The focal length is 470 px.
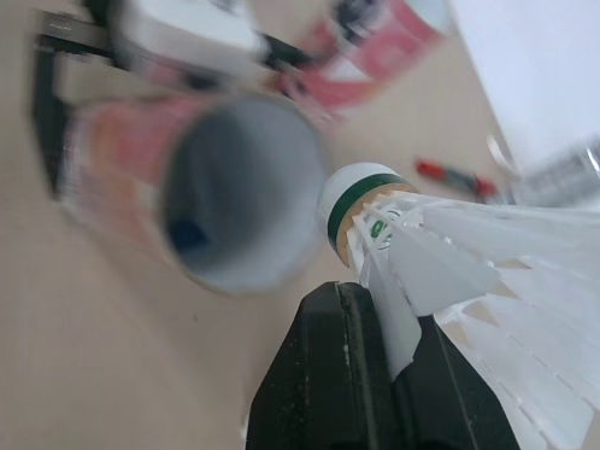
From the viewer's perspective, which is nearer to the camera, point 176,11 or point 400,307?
point 400,307

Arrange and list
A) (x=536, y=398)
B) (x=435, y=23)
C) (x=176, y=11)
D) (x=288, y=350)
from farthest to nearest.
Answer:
(x=435, y=23), (x=176, y=11), (x=536, y=398), (x=288, y=350)

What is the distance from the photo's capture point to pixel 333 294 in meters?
0.07

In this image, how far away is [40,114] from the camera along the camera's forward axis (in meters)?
0.21

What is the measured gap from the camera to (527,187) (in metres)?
0.58

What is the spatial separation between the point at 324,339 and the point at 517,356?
0.07 meters

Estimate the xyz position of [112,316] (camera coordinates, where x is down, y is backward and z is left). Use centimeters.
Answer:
(4.8, -24.7, 9.8)

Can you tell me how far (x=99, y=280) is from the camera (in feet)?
0.82

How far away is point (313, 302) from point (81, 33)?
0.18 meters

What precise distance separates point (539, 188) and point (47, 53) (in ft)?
1.77

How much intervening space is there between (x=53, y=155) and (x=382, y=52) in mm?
204

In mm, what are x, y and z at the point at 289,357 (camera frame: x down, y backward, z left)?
(19, -66, 1)

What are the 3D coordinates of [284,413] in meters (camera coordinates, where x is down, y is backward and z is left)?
(0.024, -0.060, 0.002)

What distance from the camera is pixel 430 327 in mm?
68

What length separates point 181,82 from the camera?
0.622 ft

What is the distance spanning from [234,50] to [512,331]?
141mm

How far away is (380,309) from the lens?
0.240 feet

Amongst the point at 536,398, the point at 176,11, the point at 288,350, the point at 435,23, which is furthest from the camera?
the point at 435,23

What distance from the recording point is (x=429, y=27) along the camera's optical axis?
11.54 inches

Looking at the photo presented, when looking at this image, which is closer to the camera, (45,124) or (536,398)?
(536,398)

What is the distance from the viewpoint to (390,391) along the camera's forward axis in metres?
0.06

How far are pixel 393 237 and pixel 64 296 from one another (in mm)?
200
